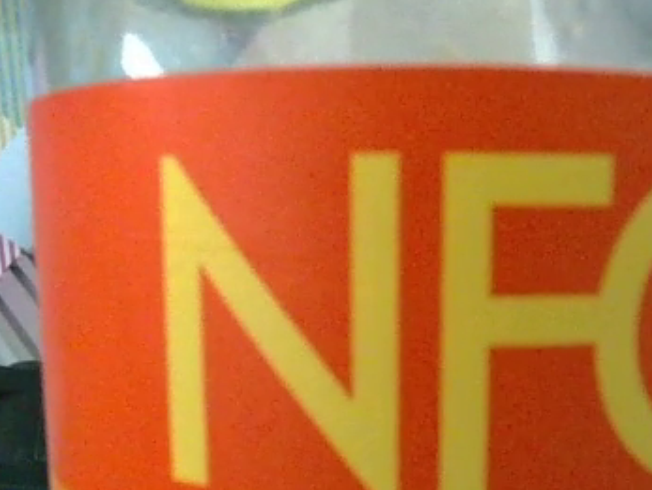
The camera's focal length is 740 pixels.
1. depth from camera for point 395,222
Report lengths in inches.
Approx. 1.6in
2. Would point 25,273 be more than 60in from the camera in this shot? (Y/N)
N
3. is point 419,198 closer than 2.2in to the camera
(Y/N)
Y
4. how far is point 76,173 from point 395,222 in real life
Report lengths in inches.
Approx. 0.9in
5. I'd like the distance from the camera to point 76,173. Report lengths in inches.
Approx. 2.0in
